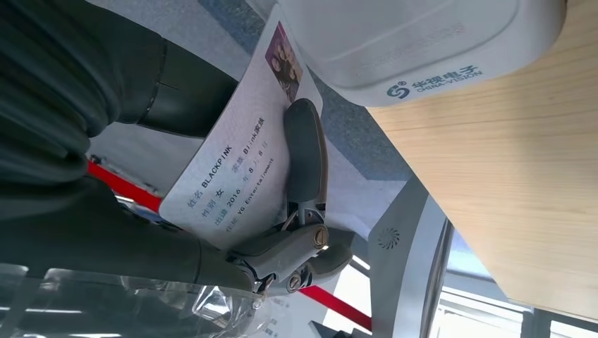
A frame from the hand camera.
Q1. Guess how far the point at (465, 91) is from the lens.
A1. 5.9 in.

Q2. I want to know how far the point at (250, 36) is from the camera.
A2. 54.3 in.

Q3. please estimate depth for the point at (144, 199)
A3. 24.7 in.

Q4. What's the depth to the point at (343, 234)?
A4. 133.6 in.

